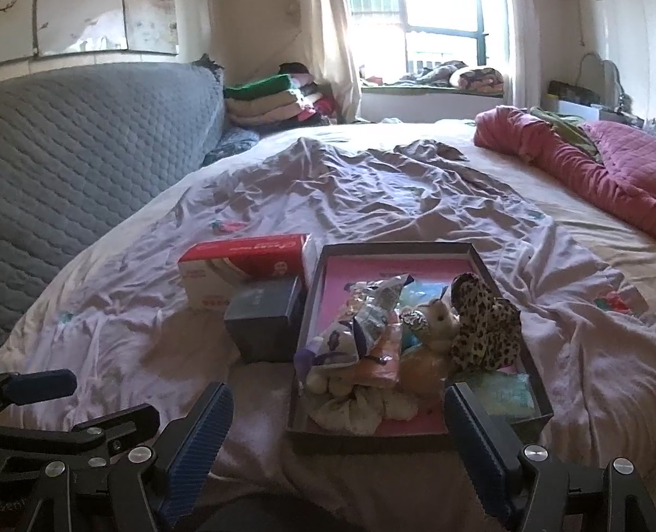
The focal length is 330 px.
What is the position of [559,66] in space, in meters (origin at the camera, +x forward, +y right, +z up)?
(2.256, 2.268, 2.110)

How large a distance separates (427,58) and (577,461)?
398.3 cm

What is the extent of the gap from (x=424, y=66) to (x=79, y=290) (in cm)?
385.3

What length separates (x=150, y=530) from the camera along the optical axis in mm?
45

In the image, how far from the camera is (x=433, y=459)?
236mm

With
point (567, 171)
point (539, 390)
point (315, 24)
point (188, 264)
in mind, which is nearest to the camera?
point (539, 390)

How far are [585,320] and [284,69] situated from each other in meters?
2.961

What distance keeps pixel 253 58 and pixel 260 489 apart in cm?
313.6

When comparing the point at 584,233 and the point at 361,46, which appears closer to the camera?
the point at 584,233

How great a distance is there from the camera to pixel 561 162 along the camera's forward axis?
0.804 metres

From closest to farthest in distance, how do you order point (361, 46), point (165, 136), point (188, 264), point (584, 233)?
point (188, 264)
point (584, 233)
point (165, 136)
point (361, 46)

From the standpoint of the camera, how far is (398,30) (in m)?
2.942

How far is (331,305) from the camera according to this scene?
16.17 inches

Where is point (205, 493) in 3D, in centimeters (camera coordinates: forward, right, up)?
(23.5, -11.7, -20.5)

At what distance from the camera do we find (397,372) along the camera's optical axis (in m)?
0.247

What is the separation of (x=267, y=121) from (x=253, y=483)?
2041 mm

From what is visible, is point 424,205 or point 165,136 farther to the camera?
point 165,136

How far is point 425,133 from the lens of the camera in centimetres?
147.8

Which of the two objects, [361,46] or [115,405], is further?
[361,46]

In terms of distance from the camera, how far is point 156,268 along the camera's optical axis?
22.22 inches

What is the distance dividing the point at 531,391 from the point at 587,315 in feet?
0.575

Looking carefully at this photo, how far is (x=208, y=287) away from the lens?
41.8cm

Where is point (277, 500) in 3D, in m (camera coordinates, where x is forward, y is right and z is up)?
(0.224, -0.045, -0.195)
